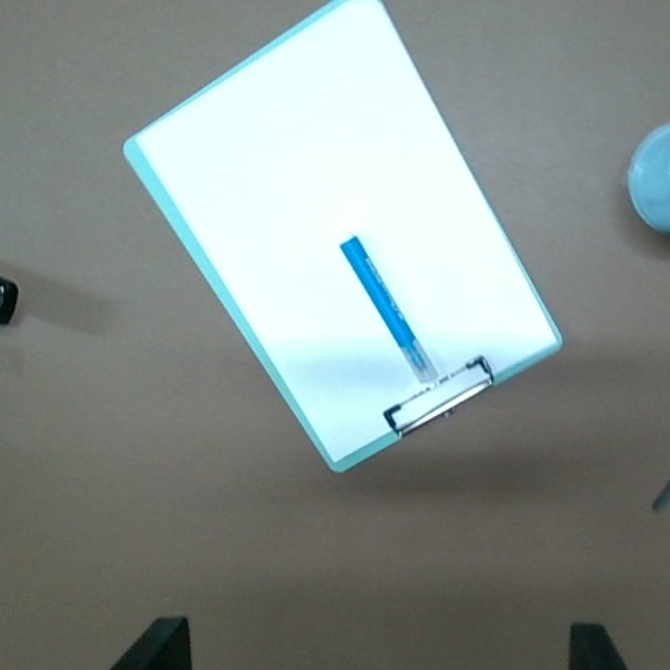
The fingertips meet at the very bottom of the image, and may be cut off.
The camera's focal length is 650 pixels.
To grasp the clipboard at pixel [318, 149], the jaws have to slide left.
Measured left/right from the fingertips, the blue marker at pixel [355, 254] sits 4.2 cm left.
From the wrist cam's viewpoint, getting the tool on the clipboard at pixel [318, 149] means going up.
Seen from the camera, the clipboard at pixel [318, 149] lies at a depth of 49.1 cm.
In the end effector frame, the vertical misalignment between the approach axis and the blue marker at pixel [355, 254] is 13.5 cm up.
